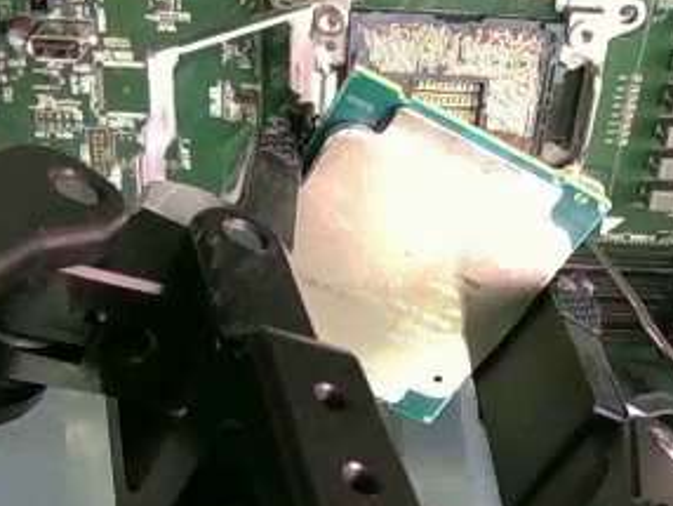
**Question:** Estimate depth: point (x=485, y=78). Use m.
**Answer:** 0.267 meters

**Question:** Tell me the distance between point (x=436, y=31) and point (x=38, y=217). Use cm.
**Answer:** 18.0 centimeters

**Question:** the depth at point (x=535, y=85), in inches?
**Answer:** 10.5 inches

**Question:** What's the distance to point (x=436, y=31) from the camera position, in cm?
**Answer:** 26.0 centimeters

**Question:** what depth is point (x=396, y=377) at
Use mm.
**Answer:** 153 millimeters

